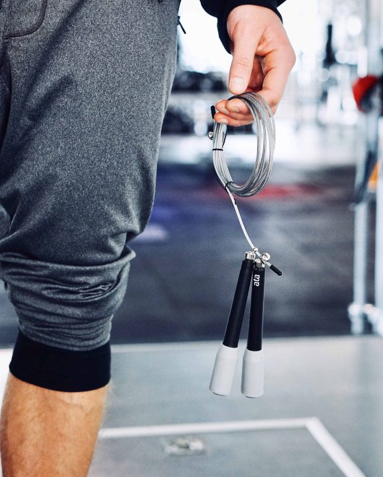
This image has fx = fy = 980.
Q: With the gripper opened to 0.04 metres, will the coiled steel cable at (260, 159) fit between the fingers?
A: No.
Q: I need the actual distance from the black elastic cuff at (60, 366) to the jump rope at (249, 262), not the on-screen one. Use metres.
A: ~0.276 metres
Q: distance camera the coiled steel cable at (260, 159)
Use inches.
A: I'd estimate 44.7 inches.
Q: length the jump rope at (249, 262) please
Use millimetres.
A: around 345 millimetres
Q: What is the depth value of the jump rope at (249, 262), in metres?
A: Maybe 1.137 metres.
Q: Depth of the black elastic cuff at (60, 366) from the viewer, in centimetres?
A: It's 121.4 centimetres away.
